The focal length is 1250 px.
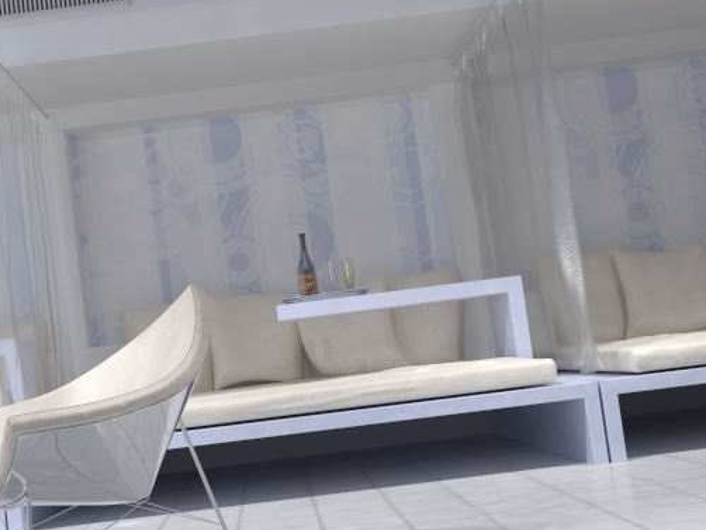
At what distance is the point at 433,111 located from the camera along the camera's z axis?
683cm

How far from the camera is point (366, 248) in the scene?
686 centimetres

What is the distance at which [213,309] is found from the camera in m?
6.42

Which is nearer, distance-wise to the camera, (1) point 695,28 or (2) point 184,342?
(2) point 184,342

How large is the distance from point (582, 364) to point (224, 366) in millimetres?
2233

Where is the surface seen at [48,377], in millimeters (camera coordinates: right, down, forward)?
(-1432, 530, 5770)

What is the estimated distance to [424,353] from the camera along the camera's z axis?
647 centimetres

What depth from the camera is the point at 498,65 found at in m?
5.63

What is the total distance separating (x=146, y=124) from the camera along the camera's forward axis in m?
6.77

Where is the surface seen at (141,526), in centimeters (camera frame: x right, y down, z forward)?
(-74, 92, 433)

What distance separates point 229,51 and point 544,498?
2.91 meters

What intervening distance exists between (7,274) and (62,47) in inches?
48.3

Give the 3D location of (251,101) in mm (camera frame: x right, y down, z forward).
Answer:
(-550, -877, 6678)

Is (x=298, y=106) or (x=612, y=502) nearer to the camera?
(x=612, y=502)

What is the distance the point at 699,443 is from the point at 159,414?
271 centimetres

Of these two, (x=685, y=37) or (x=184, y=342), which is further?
(x=685, y=37)

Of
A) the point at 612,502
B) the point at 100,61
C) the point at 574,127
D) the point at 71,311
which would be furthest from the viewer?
the point at 574,127

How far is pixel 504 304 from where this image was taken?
5.59m

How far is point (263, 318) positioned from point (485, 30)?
185 cm

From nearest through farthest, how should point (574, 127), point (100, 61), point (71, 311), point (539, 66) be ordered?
point (539, 66) < point (100, 61) < point (71, 311) < point (574, 127)

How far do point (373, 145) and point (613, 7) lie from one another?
1487 mm

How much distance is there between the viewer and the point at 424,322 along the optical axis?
21.5 ft

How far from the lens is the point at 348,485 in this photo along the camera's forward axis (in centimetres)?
488
